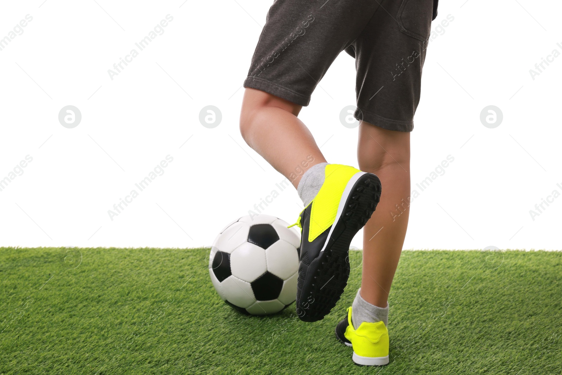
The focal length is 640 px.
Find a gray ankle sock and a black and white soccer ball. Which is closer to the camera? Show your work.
Gray ankle sock: pixel (311, 182), depth ≈ 93.3 cm
Black and white soccer ball: pixel (255, 264), depth ≈ 143.3 cm
Comparison: 93.3 < 143.3
Closer: gray ankle sock
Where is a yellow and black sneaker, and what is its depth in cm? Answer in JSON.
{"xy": [332, 236], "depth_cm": 92.2}
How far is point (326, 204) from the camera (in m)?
0.917
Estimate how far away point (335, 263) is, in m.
0.932
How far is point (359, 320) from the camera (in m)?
1.280
